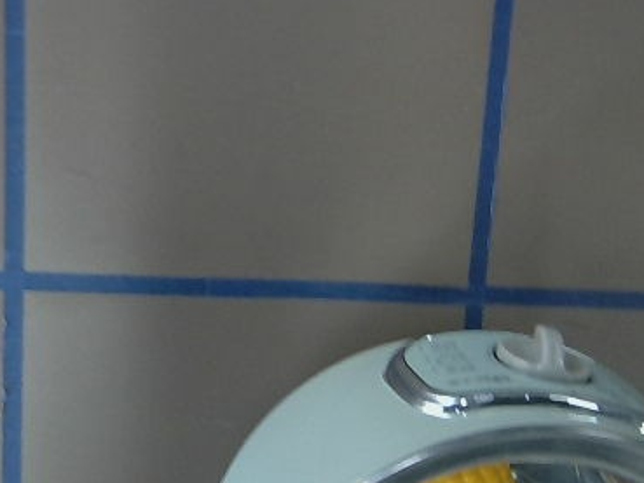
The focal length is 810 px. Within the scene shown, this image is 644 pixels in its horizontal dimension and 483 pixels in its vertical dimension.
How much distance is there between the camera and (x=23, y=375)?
15.89 inches

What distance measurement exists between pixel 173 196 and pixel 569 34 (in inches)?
8.54

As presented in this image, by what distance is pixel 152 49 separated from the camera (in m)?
0.39

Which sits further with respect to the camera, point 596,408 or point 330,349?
point 330,349

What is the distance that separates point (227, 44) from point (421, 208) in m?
0.13

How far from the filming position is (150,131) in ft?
1.29

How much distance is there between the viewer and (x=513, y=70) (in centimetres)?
41.9

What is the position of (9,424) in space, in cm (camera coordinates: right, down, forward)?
(-16.1, 9.5, 40.6)

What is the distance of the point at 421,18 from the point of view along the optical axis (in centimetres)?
40.7

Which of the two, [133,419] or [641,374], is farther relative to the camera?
[641,374]

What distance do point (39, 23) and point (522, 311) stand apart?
28.8 centimetres

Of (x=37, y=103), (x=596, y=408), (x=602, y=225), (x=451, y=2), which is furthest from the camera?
(x=602, y=225)

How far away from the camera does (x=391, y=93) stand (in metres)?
0.41

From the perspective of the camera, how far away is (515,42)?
1.368ft

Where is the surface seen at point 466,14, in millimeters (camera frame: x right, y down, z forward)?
(72, -113, 410)

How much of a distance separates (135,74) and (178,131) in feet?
0.12

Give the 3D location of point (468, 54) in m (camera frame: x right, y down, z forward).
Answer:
(0.073, -0.094, 0.414)

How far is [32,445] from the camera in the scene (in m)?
0.41

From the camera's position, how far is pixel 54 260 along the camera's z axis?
0.40m

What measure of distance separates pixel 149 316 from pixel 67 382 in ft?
0.18

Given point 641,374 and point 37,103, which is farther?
point 641,374

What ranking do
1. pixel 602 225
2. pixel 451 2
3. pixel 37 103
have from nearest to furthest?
pixel 37 103 → pixel 451 2 → pixel 602 225

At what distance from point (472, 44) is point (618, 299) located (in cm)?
15.9
